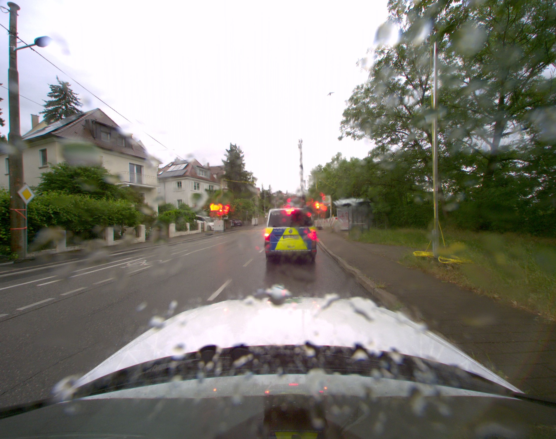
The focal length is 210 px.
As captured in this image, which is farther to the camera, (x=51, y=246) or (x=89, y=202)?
(x=89, y=202)

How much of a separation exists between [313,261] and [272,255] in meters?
1.41

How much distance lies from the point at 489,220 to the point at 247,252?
41.3 ft

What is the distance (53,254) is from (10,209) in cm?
225

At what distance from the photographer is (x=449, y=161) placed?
10341 millimetres

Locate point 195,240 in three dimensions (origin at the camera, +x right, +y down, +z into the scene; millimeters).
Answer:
(-6285, 1636, 15219)

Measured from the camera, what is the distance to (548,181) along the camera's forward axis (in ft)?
27.8

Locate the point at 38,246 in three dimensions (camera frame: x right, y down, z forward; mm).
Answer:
(-10015, 1159, 8546)

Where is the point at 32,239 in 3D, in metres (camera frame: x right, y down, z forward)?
(-10.24, 0.84, 8.54)

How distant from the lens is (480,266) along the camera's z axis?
3943mm

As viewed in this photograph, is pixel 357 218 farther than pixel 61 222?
Yes

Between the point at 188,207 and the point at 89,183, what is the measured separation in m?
15.5

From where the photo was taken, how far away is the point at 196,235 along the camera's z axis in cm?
1992

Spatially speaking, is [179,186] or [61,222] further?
[179,186]

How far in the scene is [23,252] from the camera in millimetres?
7781

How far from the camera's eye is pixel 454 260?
14.7ft

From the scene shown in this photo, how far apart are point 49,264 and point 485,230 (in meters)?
20.0

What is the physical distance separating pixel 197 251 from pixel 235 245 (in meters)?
2.51

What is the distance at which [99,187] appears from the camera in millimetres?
14515

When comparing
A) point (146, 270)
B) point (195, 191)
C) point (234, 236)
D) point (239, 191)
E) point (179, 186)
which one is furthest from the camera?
point (239, 191)

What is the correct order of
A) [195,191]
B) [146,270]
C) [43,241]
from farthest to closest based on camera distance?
[195,191], [43,241], [146,270]

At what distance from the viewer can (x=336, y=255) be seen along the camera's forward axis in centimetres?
792

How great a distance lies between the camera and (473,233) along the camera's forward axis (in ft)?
34.8
